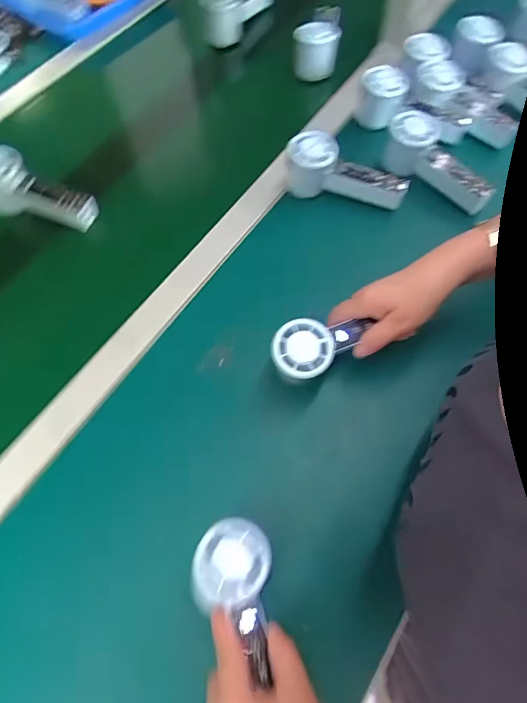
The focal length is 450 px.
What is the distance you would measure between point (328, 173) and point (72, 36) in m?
0.58

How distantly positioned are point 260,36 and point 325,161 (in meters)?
0.48

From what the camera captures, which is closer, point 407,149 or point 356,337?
point 356,337

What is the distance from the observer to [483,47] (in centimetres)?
67.2

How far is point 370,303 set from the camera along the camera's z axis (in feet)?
1.45

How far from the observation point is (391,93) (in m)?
0.62

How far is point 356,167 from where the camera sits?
1.879ft

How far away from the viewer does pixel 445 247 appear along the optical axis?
1.444 ft

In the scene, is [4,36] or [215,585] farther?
[4,36]

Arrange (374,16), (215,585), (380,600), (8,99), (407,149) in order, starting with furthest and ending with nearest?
(374,16) > (8,99) > (407,149) > (380,600) > (215,585)

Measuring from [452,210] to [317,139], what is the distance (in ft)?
0.65

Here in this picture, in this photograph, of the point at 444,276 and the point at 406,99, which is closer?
the point at 444,276

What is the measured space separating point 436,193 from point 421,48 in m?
0.24

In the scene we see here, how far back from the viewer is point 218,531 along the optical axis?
14.23 inches

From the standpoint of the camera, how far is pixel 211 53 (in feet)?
2.58

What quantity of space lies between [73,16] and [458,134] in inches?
27.22

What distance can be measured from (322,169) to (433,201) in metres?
0.16

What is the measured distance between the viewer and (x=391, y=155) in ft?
2.00

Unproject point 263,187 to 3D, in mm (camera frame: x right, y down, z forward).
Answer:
(0, -225, 615)

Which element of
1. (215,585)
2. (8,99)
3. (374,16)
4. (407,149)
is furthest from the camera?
(374,16)

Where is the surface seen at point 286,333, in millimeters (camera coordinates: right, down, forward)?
(23, -17, 438)

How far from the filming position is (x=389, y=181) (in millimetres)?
571

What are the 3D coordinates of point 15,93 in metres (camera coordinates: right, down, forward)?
(-0.415, -0.433, 0.751)
